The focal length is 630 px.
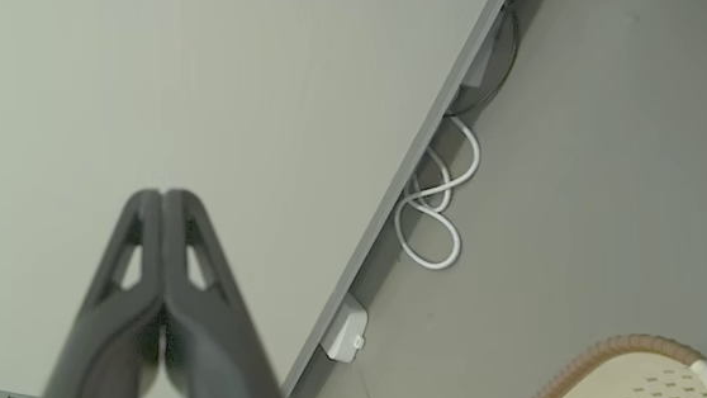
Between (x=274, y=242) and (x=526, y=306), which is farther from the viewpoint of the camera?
(x=274, y=242)

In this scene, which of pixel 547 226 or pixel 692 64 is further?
pixel 547 226

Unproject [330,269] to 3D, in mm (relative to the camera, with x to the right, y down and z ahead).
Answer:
(-37, 103, 945)

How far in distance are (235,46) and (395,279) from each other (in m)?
0.45

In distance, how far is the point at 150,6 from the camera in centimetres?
66.2

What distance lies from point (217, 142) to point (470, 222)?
0.34 metres

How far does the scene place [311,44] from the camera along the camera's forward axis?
0.75 metres

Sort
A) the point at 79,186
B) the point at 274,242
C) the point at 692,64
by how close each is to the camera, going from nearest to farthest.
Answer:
the point at 692,64
the point at 79,186
the point at 274,242

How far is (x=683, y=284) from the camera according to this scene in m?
0.61

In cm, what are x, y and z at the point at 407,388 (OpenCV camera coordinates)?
(6.8, 25.8, 90.5)

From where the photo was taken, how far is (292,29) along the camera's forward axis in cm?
73.2

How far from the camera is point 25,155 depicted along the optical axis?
70.1 centimetres

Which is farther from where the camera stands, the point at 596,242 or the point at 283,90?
the point at 283,90

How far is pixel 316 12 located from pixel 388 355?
0.51 meters

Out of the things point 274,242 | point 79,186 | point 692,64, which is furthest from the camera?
point 274,242

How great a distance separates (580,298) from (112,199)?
0.55 m

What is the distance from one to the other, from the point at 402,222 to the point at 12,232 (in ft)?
1.89

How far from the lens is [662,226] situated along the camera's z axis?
0.64m

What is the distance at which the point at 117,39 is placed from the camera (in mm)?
667

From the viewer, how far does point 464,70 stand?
835 millimetres

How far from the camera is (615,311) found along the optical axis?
2.179 ft

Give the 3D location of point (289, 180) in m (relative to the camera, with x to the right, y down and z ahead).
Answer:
(-0.086, -0.025, 0.841)

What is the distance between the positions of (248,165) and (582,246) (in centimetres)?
38.1
